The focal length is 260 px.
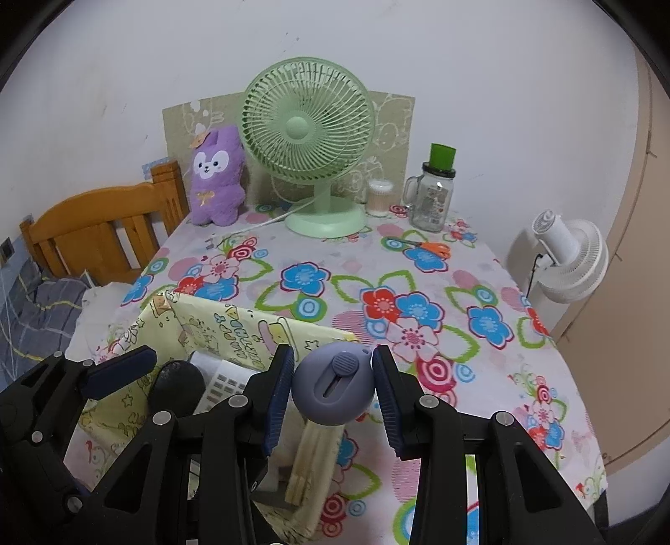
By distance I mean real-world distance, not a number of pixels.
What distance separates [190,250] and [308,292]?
10.40 inches

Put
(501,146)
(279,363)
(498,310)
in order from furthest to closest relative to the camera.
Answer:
(501,146), (498,310), (279,363)

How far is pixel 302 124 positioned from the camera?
0.31m

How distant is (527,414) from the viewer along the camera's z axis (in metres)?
0.21

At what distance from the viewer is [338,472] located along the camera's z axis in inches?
7.33

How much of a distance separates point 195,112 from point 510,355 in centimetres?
75.9

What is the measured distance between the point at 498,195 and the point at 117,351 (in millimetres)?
852

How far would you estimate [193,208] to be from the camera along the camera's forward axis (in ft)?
1.62

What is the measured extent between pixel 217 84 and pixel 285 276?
1.532 ft

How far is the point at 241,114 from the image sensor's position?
0.32m

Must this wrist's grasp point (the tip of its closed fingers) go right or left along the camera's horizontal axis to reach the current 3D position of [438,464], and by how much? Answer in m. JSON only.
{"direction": "right", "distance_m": 0.026}

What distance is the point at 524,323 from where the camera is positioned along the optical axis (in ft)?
1.06

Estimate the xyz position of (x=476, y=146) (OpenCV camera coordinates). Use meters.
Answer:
(0.365, -0.356, 0.509)

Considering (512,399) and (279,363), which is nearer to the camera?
(279,363)

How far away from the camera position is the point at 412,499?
163 millimetres

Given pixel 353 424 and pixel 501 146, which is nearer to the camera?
pixel 353 424

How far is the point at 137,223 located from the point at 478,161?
3.076ft

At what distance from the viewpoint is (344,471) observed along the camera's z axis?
0.19m

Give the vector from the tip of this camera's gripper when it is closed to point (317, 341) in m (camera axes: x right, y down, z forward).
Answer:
(-0.013, 0.006, 0.066)

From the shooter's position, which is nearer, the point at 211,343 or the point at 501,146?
the point at 211,343

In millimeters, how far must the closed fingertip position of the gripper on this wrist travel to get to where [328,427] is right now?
48

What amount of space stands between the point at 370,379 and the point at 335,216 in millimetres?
433

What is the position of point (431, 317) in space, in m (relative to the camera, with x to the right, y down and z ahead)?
(0.134, 0.041, 0.332)

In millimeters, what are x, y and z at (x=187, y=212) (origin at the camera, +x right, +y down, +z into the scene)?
(-376, -194, 572)

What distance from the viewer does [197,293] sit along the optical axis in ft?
1.16

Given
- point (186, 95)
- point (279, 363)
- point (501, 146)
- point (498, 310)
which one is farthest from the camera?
point (501, 146)

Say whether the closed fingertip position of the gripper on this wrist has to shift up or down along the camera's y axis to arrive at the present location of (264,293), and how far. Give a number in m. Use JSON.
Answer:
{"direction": "up", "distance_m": 0.027}
